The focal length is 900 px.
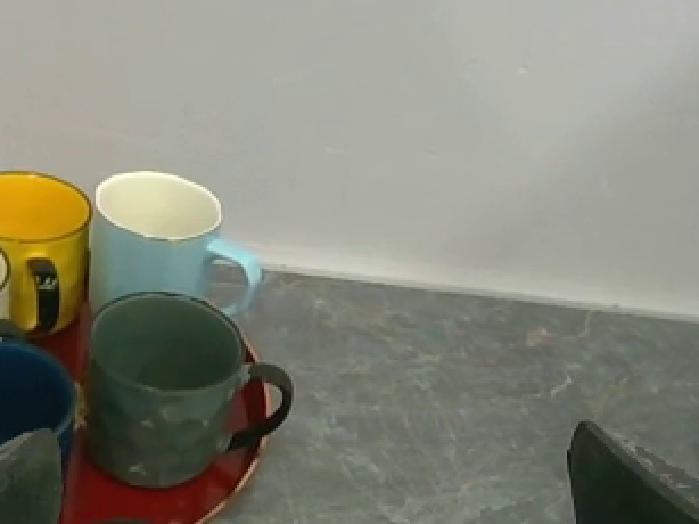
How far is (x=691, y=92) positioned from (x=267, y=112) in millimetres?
358

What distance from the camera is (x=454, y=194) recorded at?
79.2cm

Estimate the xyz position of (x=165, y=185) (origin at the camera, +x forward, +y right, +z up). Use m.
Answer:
(0.609, -0.125, 0.051)

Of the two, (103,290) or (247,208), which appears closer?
(103,290)

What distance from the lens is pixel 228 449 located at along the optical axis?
548 mm

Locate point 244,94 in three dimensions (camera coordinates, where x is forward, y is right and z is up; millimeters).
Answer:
(711, -83, 130)

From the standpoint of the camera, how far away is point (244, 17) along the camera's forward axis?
0.68 metres

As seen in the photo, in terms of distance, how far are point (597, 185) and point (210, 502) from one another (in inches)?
18.43

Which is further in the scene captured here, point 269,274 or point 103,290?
point 269,274

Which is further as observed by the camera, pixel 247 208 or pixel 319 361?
pixel 247 208

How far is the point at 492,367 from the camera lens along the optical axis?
72.2 cm

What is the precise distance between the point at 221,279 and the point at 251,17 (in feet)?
0.67

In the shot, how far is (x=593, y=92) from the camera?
2.491 ft

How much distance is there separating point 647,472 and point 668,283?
819 millimetres

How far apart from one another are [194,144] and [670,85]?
399 mm

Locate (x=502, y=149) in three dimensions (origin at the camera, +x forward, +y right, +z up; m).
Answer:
(0.775, 0.129, 0.094)

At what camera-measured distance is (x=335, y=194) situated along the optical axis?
773mm

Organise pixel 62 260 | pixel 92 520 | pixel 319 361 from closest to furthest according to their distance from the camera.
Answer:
pixel 92 520
pixel 62 260
pixel 319 361

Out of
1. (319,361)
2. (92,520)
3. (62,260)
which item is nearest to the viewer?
(92,520)

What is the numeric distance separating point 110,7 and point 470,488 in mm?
427

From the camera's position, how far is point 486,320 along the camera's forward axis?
77.9cm

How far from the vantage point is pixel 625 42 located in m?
0.74

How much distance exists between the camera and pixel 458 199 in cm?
79.6
